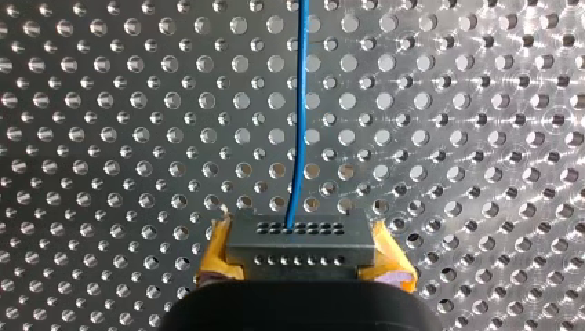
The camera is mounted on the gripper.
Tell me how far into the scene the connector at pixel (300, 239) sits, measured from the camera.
From the viewpoint of this photo, the connector at pixel (300, 239) is 11.7 cm away.

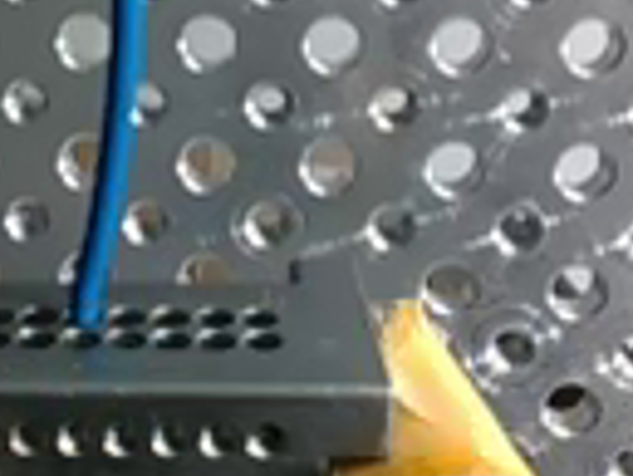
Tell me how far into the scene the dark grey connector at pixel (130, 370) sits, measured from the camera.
From the viewpoint of this photo, the dark grey connector at pixel (130, 370) is 11.9 cm away.

